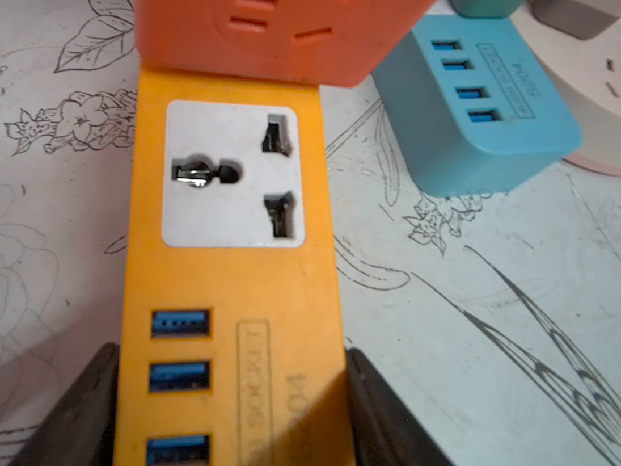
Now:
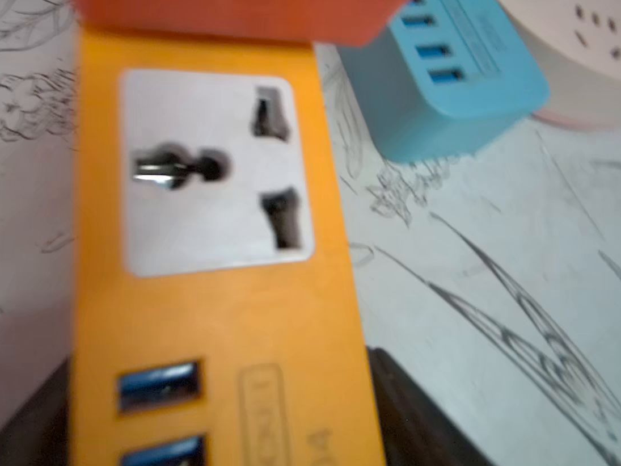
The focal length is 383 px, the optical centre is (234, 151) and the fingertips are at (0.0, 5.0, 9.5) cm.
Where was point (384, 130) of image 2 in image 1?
[422, 163]
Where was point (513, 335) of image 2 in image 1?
[546, 369]
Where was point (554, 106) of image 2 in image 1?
[587, 151]
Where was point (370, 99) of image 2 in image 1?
[408, 133]
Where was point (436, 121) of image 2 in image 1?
[473, 157]
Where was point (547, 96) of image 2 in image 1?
[580, 141]
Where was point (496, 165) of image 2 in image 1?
[529, 204]
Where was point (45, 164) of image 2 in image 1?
[109, 173]
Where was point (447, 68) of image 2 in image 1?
[484, 110]
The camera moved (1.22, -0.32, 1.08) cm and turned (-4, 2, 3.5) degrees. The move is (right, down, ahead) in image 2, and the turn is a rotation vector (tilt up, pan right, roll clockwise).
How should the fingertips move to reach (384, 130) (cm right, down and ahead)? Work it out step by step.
Same point in image 1: (422, 163)
Lens distortion: small, but non-square pixels can throw off triangulation
Depth by eye ≈ 13.1 cm
Right of the camera = (x - centre x) × depth / focal length = (384 - 234) × 13.1 / 383 = 5.1 cm
Down from the camera = (y - centre y) × depth / focal length = (130 - 151) × 13.1 / 383 = -0.7 cm
From the fingertips = (right, down, depth) - fingertips = (5.1, -0.7, 13.1) - (0.0, 5.0, 9.5) = (5.1, -5.7, 3.6) cm
Would closing now pinch that exact spot? no
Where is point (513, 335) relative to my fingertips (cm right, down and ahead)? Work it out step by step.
Same point in image 1: (546, 369)
Lens distortion: small, but non-square pixels can throw off triangulation
Depth by eye ≈ 11.9 cm
Right of the camera ≈ 8.7 cm
Down from the camera ≈ 5.4 cm
From the fingertips = (right, down, depth) - fingertips = (8.7, 5.4, 11.9) - (0.0, 5.0, 9.5) = (8.7, 0.4, 2.4) cm
Would closing now pinch that exact spot? no
